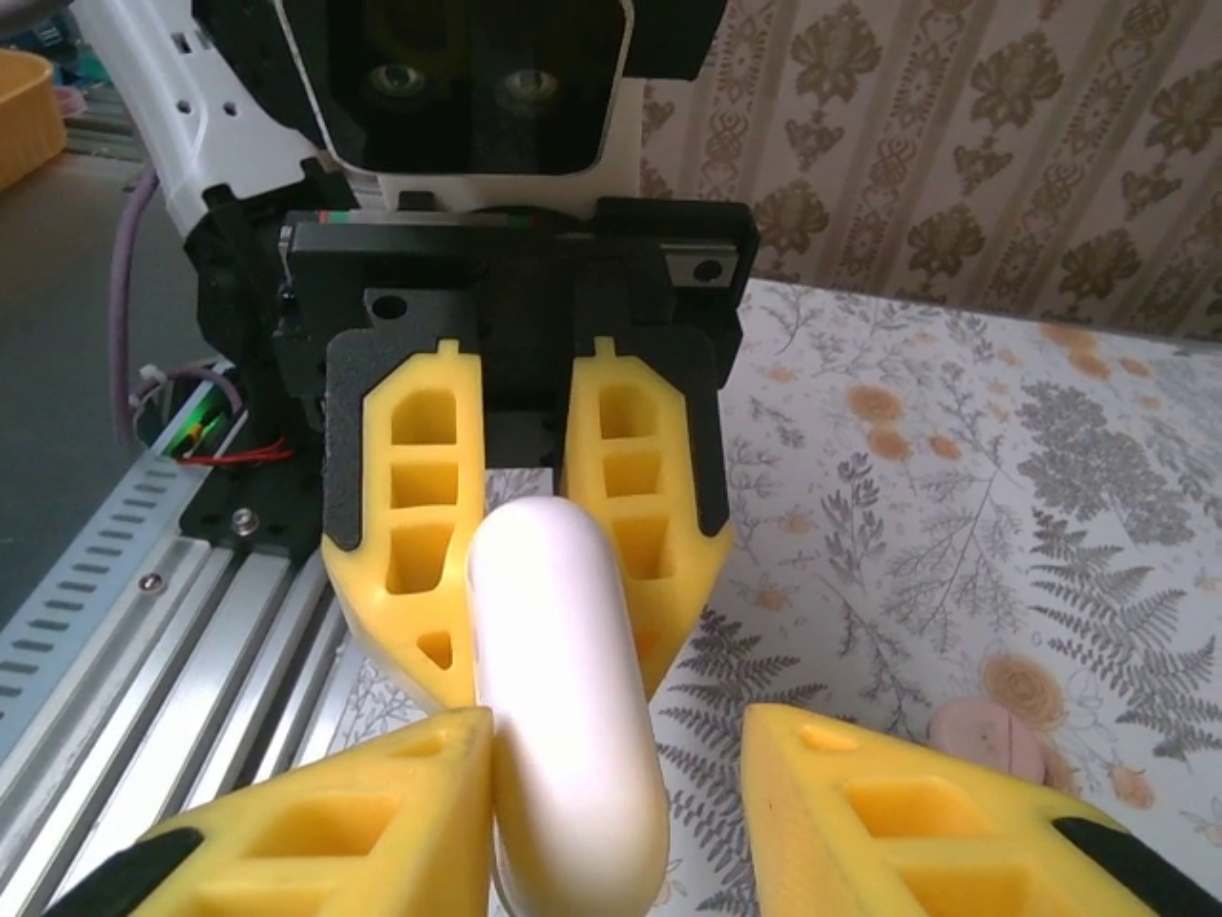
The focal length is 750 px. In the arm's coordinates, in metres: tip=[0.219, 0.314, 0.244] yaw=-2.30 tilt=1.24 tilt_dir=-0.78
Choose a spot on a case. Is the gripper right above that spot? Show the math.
Case: pixel (564, 709)
Going straight down, the gripper lands at: (626, 742)
Error right in the image ≈ -0.008 m
Error up in the image ≈ 0.001 m
Image right, in the arm's axes = (cos(yaw), sin(yaw)) = (cos(-2.30), sin(-2.30)) = (-0.666, -0.746)
Image up, in the arm's axes = (-sin(yaw), cos(yaw)) = (0.746, -0.666)
Move = error right × image right + error up × image up = -0.008 × (-0.666, -0.746) + 0.001 × (0.746, -0.666) = (0.006, 0.005) m
Goal = tip + move = (0.219, 0.314) + (0.006, 0.005) = (0.225, 0.319) m
Distance to move = √(0.006² + 0.005²) = 0.008 m
Lined up (within 0.02 m)? 0.008 < 0.02, so yes
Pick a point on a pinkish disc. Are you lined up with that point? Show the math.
Pinkish disc: pixel (993, 734)
Going straight down, the gripper lands at: (626, 742)
Error right in the image ≈ 0.194 m
Error up in the image ≈ 0.105 m
Image right, in the arm's axes = (cos(yaw), sin(yaw)) = (cos(-2.30), sin(-2.30)) = (-0.666, -0.746)
Image up, in the arm's axes = (-sin(yaw), cos(yaw)) = (0.746, -0.666)
Move = error right × image right + error up × image up = 0.194 × (-0.666, -0.746) + 0.105 × (0.746, -0.666) = (-0.051, -0.215) m
Goal = tip + move = (0.219, 0.314) + (-0.051, -0.215) = (0.168, 0.099) m
Distance to move = √((-0.051)² + (-0.215)²) = 0.221 m
Lined up (within 0.02 m)? 0.221 ≥ 0.02, so no
